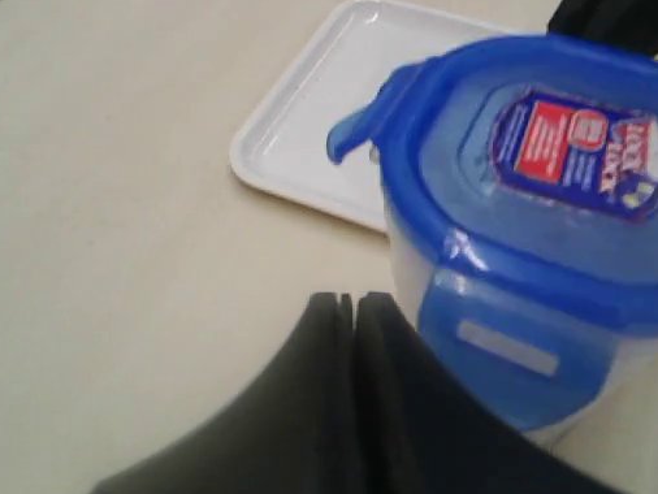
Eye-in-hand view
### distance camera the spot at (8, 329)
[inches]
That's 13.1 in.

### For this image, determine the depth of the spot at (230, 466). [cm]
Estimated at 6.3 cm.

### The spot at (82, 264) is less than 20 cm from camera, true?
Nope

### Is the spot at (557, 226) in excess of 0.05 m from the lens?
Yep

